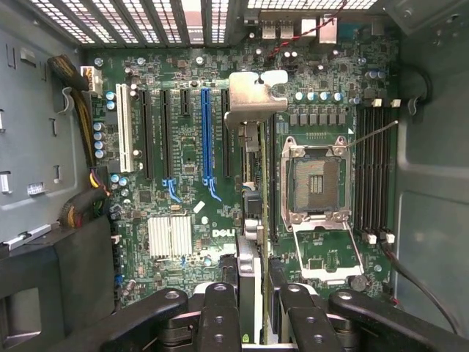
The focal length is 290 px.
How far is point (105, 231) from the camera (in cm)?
26.9
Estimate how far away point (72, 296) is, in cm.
20.3
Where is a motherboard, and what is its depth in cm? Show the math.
Location: (185, 177)
Opposite edges: (108, 172), (394, 162)
Size in pixels = sqrt((394 - 108)**2 + (172 - 162)**2) = 286 px
Real size ~ 30.6 cm
Distance from the camera = focal length * real size / size in pixels = 290 * 30.6 / 286 = 31.0 cm
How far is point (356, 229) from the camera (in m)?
0.315
